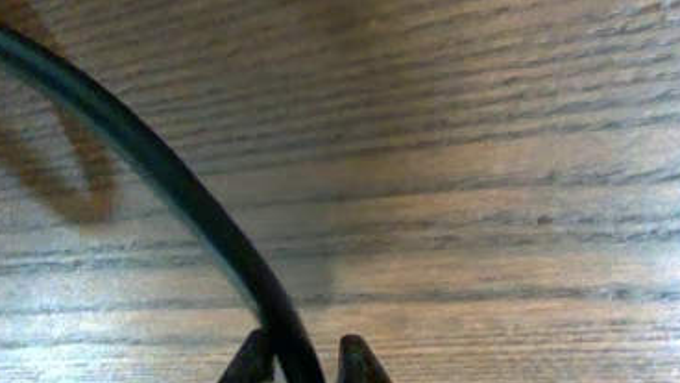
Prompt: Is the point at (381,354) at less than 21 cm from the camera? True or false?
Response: true

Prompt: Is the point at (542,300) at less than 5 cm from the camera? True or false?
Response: false

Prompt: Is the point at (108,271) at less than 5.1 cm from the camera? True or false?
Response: false

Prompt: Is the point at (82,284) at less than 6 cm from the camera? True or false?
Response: false

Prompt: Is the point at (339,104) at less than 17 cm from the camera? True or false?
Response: true

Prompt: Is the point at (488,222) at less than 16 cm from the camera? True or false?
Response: true

